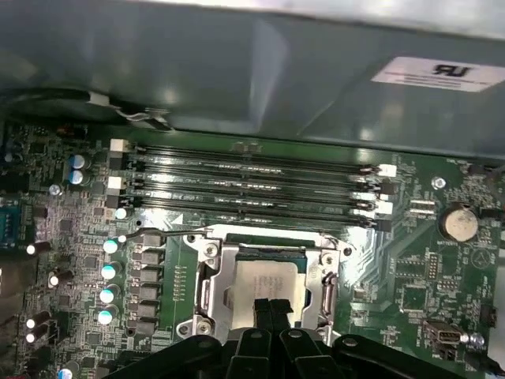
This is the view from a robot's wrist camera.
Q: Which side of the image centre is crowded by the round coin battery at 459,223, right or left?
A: Right
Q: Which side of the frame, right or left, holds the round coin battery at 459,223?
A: Right
